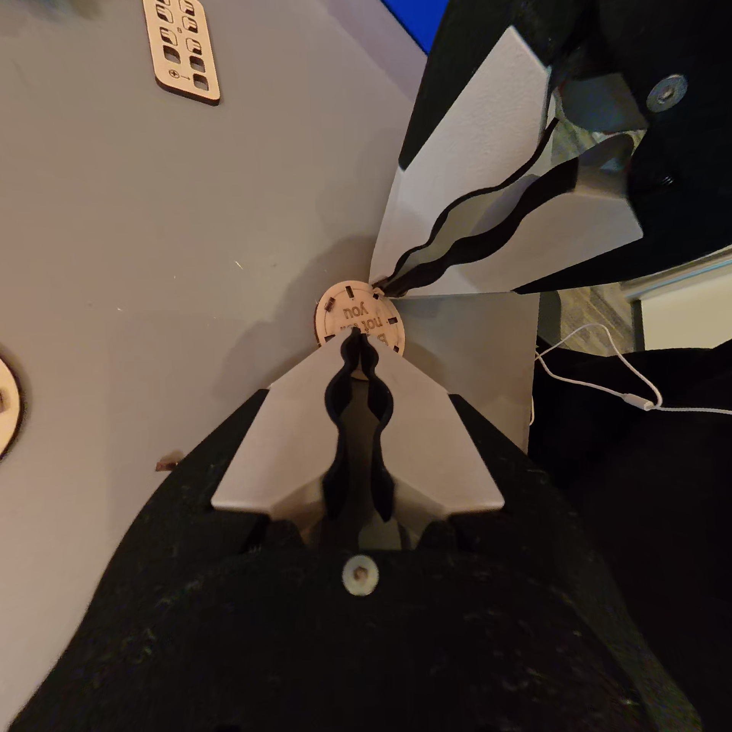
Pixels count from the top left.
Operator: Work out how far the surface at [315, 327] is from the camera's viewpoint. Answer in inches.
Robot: 5.7 inches
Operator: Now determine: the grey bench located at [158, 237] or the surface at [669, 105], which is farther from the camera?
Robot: the grey bench located at [158, 237]
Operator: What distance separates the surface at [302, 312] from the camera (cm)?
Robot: 14.5 centimeters
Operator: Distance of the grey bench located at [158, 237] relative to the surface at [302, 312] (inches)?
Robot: 2.4 inches
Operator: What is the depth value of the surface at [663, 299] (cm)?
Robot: 240.0 centimeters
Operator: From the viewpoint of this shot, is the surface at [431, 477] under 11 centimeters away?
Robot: yes
